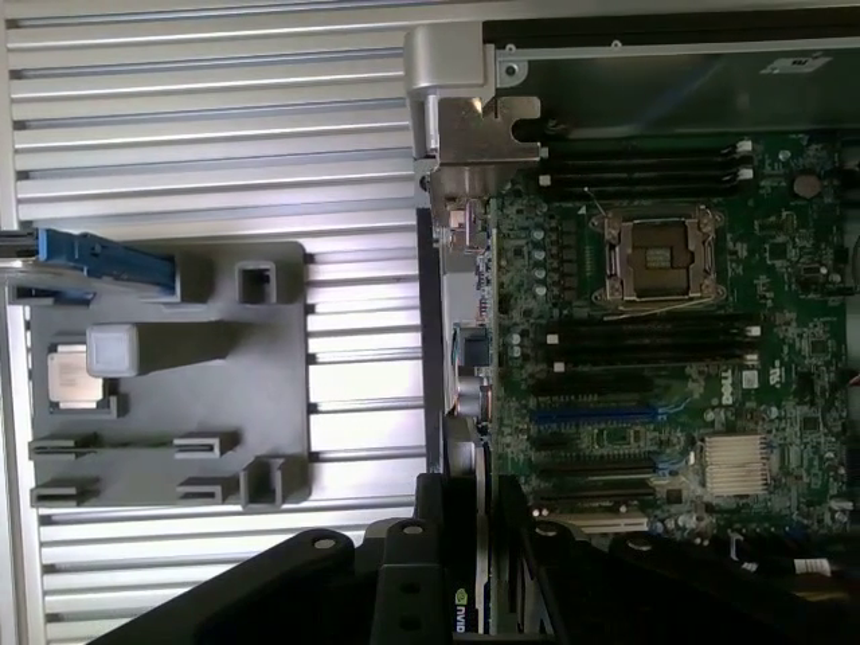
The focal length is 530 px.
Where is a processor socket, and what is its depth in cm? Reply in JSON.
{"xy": [661, 261], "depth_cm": 39.6}
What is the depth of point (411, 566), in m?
0.096
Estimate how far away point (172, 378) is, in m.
0.416
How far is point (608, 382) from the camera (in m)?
0.398
